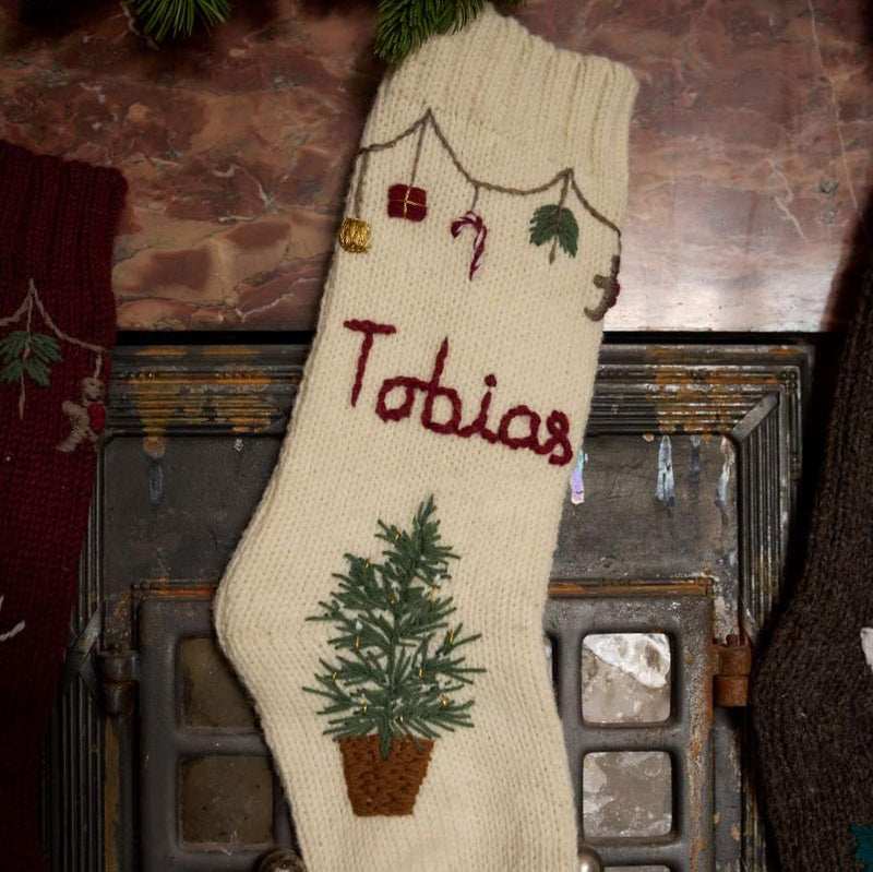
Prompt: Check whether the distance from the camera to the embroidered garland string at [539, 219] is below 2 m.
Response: yes

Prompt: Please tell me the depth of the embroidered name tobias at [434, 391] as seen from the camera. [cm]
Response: 94.3 cm

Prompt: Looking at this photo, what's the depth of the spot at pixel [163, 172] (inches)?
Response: 38.3 in

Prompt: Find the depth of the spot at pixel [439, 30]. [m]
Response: 0.932 m

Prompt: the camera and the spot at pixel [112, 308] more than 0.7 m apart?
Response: yes

